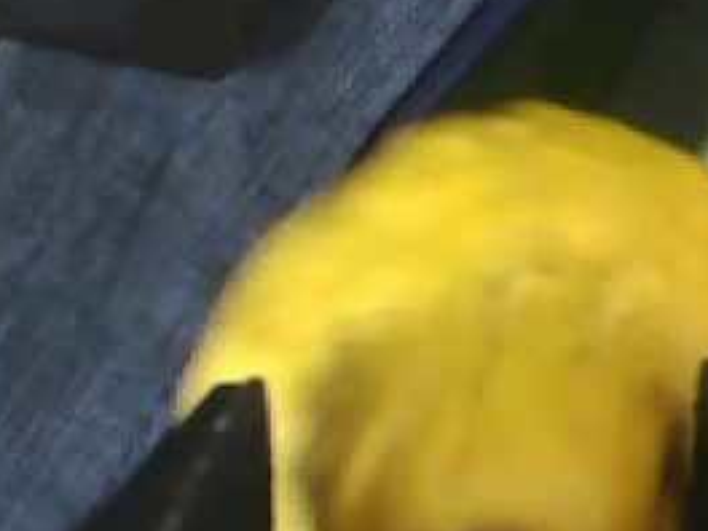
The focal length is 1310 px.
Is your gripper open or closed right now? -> It's open.
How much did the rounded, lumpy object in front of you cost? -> I can't tell from a photo.
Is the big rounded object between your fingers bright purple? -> No, the big rounded object is yellow.
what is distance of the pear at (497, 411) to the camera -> 11.4 centimeters.
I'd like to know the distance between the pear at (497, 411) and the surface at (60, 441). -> 8.4 centimeters.
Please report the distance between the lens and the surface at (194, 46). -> 15.7 centimeters.
